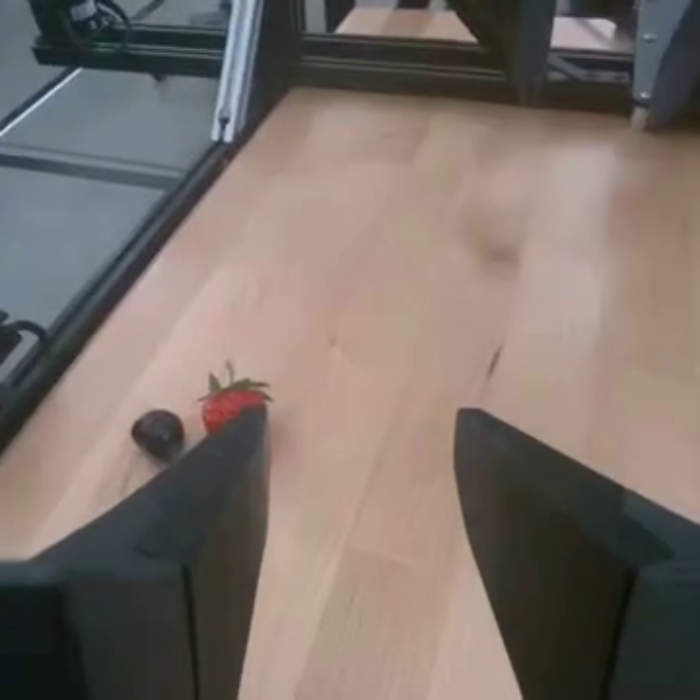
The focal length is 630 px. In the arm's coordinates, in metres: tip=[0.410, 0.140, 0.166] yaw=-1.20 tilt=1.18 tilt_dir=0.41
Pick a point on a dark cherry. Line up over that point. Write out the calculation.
Dark cherry: pixel (158, 428)
Where the gripper would land: below the picture
Offset right in the picture ≈ -0.093 m
Offset up in the picture ≈ 0.132 m
Picture right, in the arm's axes = (cos(yaw), sin(yaw)) = (cos(-1.20), sin(-1.20)) = (0.362, -0.932)
Picture up, in the arm's axes = (-sin(yaw), cos(yaw)) = (0.932, 0.362)
Move = offset right × picture right + offset up × picture up = -0.093 × (0.362, -0.932) + 0.132 × (0.932, 0.362) = (0.089, 0.134) m
Goal = tip + move = (0.410, 0.140) + (0.089, 0.134) = (0.499, 0.274) m
Distance to move = √(0.089² + 0.134²) = 0.161 m
Lined up before moving (within 0.02 m)? 0.161 ≥ 0.02, so no
